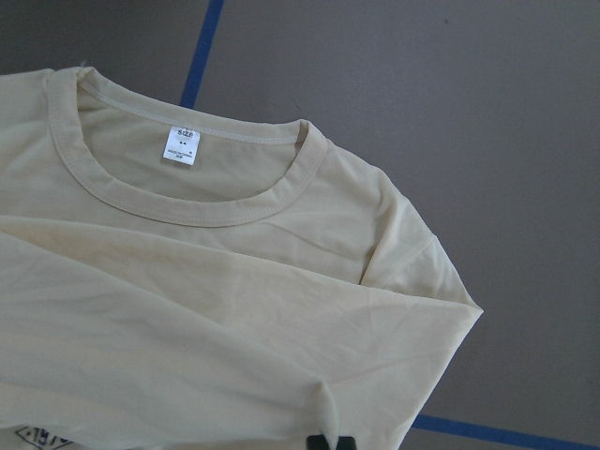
Question: To pick up the label located at [184, 140], how wide is it across? I need it in m. Round it.
Answer: 0.02 meters.

Question: Need depth of the label located at [184, 140] from the camera. I need it in m. Round it.
Answer: 0.31 meters.

Question: Could you tell me how far apart the label located at [184, 140] and the T-shirt located at [221, 283] really are? I need it in m. Round it.
Answer: 0.10 meters.

Question: Compute the depth of the T-shirt in camera coordinates. I need it in m. Round it.
Answer: 0.30 meters.

